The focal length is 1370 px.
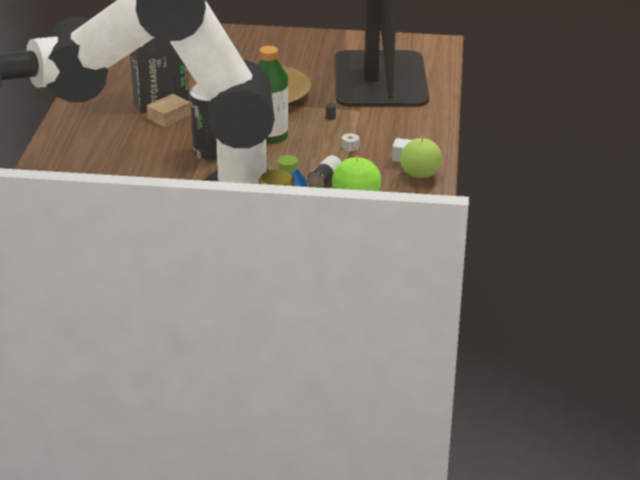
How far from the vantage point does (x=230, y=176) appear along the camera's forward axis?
6.965ft

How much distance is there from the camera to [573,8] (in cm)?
458.0

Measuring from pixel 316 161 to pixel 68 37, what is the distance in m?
0.464

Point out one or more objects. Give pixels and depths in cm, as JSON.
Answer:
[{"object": "monitor", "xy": [368, 67], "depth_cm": 251.6}, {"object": "battery", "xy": [323, 172], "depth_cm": 221.0}]

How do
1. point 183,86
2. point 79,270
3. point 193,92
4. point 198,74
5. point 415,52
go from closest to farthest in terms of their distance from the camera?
point 79,270 → point 198,74 → point 193,92 → point 183,86 → point 415,52

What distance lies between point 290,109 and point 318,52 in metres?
0.245

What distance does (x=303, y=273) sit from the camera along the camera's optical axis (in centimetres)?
181.3

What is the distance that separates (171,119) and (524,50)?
7.021 feet

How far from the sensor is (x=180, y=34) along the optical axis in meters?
1.962

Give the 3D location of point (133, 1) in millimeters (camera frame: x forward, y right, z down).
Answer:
(1988, -271, -347)

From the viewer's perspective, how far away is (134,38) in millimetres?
2026

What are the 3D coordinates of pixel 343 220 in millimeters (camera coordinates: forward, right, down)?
(1761, 30, -25)

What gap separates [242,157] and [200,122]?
186 mm

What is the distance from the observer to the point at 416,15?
452.3 centimetres

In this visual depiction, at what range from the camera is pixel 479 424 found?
9.205 ft

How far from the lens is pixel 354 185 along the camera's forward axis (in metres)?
2.140

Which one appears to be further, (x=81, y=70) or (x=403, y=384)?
(x=81, y=70)
